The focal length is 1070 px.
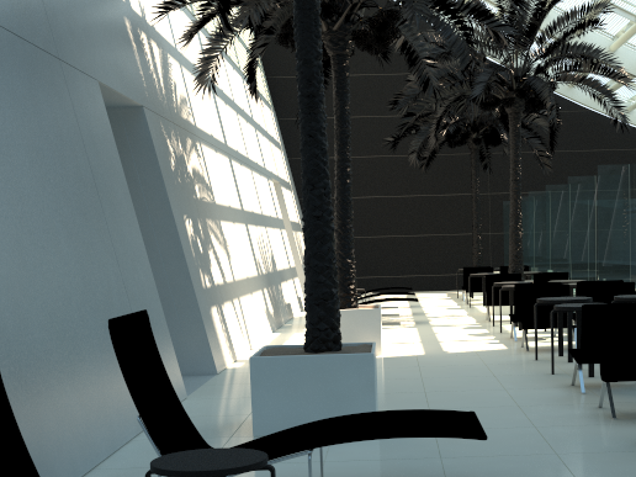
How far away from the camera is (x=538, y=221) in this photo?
2530 centimetres

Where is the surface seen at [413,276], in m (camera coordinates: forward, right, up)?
(33.66, 3.00, -1.20)

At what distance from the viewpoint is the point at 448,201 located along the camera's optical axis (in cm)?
3361

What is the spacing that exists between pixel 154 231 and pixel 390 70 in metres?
21.6

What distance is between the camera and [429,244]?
110ft

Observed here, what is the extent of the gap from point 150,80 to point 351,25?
279 centimetres

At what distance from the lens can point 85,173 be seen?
9703mm

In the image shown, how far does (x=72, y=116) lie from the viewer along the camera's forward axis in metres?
9.81

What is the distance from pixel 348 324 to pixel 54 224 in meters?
6.81

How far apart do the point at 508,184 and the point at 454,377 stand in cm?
2228

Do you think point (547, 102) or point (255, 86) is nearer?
point (255, 86)

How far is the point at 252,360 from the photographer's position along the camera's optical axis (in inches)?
339

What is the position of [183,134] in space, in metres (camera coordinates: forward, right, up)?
(15.45, -1.85, 1.40)

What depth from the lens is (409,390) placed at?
11.0 meters

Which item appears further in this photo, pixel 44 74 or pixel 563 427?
pixel 44 74

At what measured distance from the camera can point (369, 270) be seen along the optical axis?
1329 inches

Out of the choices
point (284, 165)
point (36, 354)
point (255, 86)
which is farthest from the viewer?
point (284, 165)

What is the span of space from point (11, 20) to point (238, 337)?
7303mm

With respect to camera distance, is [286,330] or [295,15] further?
[286,330]

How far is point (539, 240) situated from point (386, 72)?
1035 cm

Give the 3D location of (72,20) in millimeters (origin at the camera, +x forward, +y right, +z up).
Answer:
(10841, -2318, 2043)

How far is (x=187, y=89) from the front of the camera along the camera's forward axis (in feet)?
56.1

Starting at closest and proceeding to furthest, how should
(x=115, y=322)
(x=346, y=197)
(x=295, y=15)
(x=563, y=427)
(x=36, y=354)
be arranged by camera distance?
(x=115, y=322) → (x=36, y=354) → (x=563, y=427) → (x=295, y=15) → (x=346, y=197)
